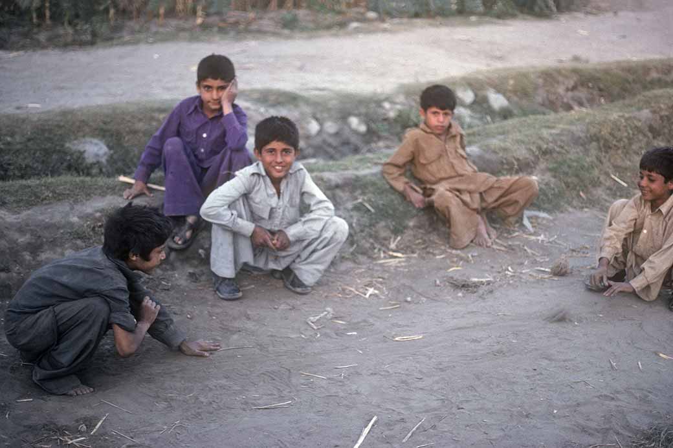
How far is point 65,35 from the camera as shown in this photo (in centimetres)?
947

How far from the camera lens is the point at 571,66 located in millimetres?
8883

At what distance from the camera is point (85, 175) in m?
5.79

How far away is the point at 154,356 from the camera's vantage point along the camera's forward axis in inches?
148

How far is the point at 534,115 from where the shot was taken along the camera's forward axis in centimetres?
783

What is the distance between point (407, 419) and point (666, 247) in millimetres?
2268

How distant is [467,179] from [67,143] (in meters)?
3.41

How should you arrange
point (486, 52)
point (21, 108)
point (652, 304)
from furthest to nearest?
point (486, 52), point (21, 108), point (652, 304)

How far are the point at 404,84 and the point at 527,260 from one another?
327 cm

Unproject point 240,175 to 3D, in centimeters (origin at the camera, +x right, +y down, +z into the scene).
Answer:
(-64, -32, 455)

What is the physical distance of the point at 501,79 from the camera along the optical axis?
830 cm

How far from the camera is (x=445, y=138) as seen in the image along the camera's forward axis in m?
5.75

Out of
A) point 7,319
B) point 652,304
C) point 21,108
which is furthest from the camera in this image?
point 21,108

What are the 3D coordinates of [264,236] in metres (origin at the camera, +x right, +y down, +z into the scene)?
(-0.47, 0.08, 4.48)

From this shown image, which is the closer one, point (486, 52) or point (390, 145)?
point (390, 145)

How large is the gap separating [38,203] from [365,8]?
799 cm

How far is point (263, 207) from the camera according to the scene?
4.64 m

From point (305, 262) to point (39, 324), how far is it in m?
1.94

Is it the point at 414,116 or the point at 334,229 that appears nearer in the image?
the point at 334,229

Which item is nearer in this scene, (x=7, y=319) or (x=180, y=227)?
(x=7, y=319)

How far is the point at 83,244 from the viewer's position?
180 inches

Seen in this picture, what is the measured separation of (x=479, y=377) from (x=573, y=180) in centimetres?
364

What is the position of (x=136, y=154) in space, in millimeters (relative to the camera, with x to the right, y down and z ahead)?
(-1762, -609, 5980)
